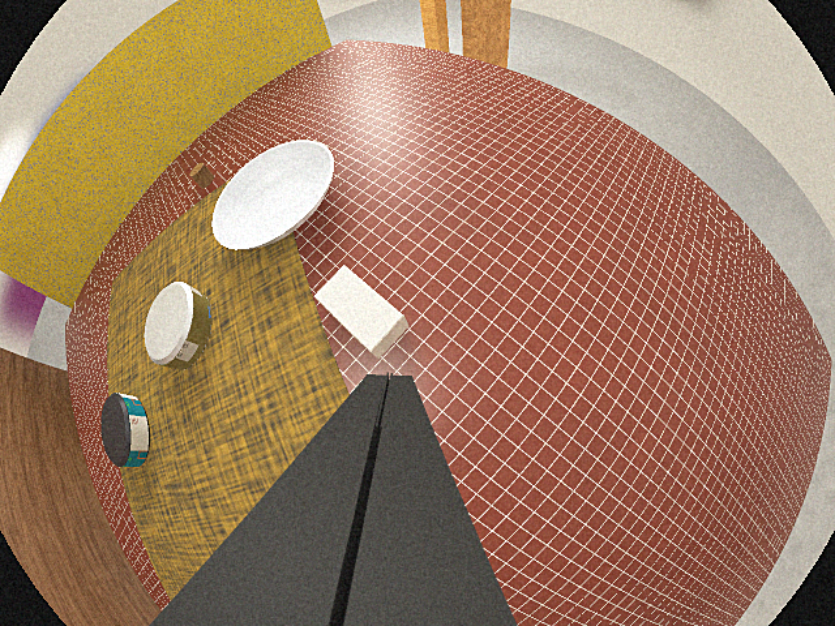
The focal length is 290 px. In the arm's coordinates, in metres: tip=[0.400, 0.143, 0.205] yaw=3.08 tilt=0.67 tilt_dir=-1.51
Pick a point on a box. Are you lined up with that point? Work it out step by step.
Box: pixel (362, 311)
Where the gripper would land, going straight down: (422, 402)
Gap right in the image ≈ -0.040 m
Gap up in the image ≈ 0.059 m
Image right, in the arm's axes = (cos(yaw), sin(yaw)) = (cos(3.08), sin(3.08)) = (-0.998, 0.062)
Image up, in the arm's axes = (-sin(yaw), cos(yaw)) = (-0.062, -0.998)
Move = gap right * image right + gap up * image up = -0.040 * (-0.998, 0.062) + 0.059 * (-0.062, -0.998) = (0.036, -0.061) m
Target = tip + move = (0.400, 0.143) + (0.036, -0.061) = (0.436, 0.082) m
Distance to move = sqrt(0.036^2 + (-0.061)^2) = 0.071 m
Lined up (within 0.02 m)? 0.071 >= 0.02, so no
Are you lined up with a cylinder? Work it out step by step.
Cylinder: pixel (201, 175)
Where the gripper would land, going straight down: (422, 402)
Gap right in the image ≈ -0.309 m
Gap up in the image ≈ 0.266 m
Image right, in the arm's axes = (cos(yaw), sin(yaw)) = (cos(3.08), sin(3.08)) = (-0.998, 0.062)
Image up, in the arm's axes = (-sin(yaw), cos(yaw)) = (-0.062, -0.998)
Move = gap right * image right + gap up * image up = -0.309 * (-0.998, 0.062) + 0.266 * (-0.062, -0.998) = (0.292, -0.285) m
Target = tip + move = (0.400, 0.143) + (0.292, -0.285) = (0.692, -0.142) m
Distance to move = sqrt(0.292^2 + (-0.285)^2) = 0.408 m
Lined up (within 0.02 m)? 0.408 >= 0.02, so no
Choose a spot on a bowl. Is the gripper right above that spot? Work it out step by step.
Bowl: pixel (273, 194)
Where the gripper would land, going straight down: (422, 402)
Gap right in the image ≈ -0.166 m
Gap up in the image ≈ 0.204 m
Image right, in the arm's axes = (cos(yaw), sin(yaw)) = (cos(3.08), sin(3.08)) = (-0.998, 0.062)
Image up, in the arm's axes = (-sin(yaw), cos(yaw)) = (-0.062, -0.998)
Move = gap right * image right + gap up * image up = -0.166 * (-0.998, 0.062) + 0.204 * (-0.062, -0.998) = (0.153, -0.214) m
Target = tip + move = (0.400, 0.143) + (0.153, -0.214) = (0.553, -0.071) m
Distance to move = sqrt(0.153^2 + (-0.214)^2) = 0.263 m
Lined up (within 0.02 m)? 0.263 >= 0.02, so no
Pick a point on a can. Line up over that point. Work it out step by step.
Can: pixel (178, 326)
Where the gripper would land, going straight down: (422, 402)
Gap right in the image ≈ -0.217 m
Gap up in the image ≈ 0.044 m
Image right, in the arm's axes = (cos(yaw), sin(yaw)) = (cos(3.08), sin(3.08)) = (-0.998, 0.062)
Image up, in the arm's axes = (-sin(yaw), cos(yaw)) = (-0.062, -0.998)
Move = gap right * image right + gap up * image up = -0.217 * (-0.998, 0.062) + 0.044 * (-0.062, -0.998) = (0.214, -0.057) m
Target = tip + move = (0.400, 0.143) + (0.214, -0.057) = (0.614, 0.086) m
Distance to move = sqrt(0.214^2 + (-0.057)^2) = 0.221 m
Lined up to begin with (within 0.02 m)? 0.221 >= 0.02, so no
